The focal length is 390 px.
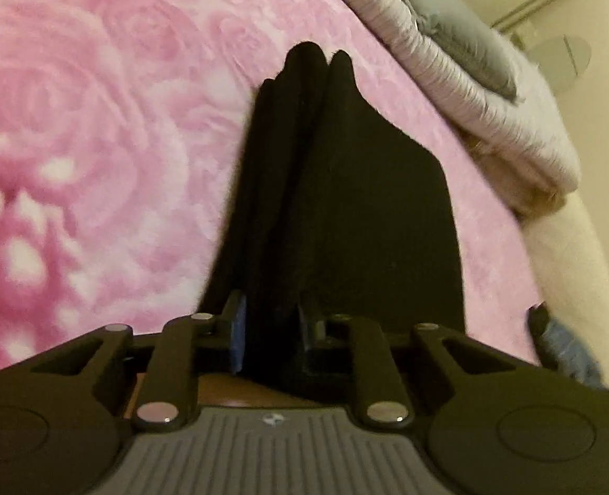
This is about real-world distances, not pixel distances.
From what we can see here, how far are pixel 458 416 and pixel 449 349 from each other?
29 mm

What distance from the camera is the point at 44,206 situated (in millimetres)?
123

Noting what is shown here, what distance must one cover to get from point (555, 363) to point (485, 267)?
0.341m

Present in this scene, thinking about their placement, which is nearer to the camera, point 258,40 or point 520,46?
point 258,40

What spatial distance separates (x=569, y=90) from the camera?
58.43 inches

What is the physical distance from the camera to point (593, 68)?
4.617ft

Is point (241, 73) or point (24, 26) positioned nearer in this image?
point (24, 26)

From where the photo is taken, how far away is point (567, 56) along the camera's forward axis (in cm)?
153.6

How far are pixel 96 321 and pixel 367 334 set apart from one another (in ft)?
0.317

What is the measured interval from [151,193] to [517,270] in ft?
3.300

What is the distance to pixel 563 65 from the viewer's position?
5.067ft

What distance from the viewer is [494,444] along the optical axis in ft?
0.175

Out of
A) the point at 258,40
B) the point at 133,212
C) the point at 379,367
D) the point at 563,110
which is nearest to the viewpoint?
the point at 379,367

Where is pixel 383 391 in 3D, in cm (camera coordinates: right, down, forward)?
(1.5, 2.7, 6.9)

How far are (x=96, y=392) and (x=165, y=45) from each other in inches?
9.04

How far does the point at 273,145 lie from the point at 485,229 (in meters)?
0.697

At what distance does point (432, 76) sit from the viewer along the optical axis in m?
0.822

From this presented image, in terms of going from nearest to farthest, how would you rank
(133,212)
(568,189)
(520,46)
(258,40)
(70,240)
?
(70,240)
(133,212)
(258,40)
(568,189)
(520,46)

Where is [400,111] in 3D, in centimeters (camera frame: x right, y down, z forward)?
(17.0, -23.2, 63.9)

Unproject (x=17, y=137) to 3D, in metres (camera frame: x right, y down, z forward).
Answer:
(-0.113, -0.041, 0.119)

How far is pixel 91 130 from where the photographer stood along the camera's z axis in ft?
0.498

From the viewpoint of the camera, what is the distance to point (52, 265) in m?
0.119

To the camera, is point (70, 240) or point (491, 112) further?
point (491, 112)
